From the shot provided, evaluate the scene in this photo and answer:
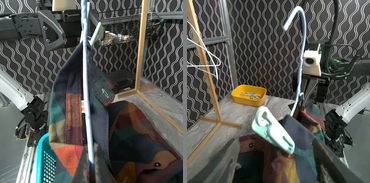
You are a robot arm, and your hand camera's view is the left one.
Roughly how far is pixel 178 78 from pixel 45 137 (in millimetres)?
724

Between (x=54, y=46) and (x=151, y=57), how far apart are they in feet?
2.492

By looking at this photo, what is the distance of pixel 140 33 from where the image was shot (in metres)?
0.528

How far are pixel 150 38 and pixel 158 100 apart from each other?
40.3cm

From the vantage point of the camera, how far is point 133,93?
693mm

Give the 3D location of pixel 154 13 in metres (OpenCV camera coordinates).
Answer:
(0.383, -0.438, 0.642)

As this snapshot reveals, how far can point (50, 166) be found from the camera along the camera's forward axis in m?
0.350

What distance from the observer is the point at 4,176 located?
0.396 meters

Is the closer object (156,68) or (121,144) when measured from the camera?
(121,144)

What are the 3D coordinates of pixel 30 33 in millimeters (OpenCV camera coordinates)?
(-169, -150, 302)

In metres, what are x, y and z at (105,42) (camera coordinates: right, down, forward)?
(0.077, -0.253, 0.591)

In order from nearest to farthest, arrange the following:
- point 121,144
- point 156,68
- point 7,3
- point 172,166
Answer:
point 172,166 → point 121,144 → point 7,3 → point 156,68

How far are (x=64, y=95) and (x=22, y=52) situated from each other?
2.164 ft

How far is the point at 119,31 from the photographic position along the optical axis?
704 mm

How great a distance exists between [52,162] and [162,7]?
35.42 inches

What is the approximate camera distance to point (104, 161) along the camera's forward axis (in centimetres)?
6.8

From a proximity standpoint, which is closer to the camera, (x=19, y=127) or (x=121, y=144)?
(x=121, y=144)

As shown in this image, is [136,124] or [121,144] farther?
[136,124]

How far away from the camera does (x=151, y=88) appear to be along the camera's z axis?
72.1 centimetres

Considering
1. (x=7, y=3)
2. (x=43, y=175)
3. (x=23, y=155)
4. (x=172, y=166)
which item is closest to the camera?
(x=172, y=166)

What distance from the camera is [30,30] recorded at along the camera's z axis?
29.7 centimetres

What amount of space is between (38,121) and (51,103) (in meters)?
0.422

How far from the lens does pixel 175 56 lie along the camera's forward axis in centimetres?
60.0
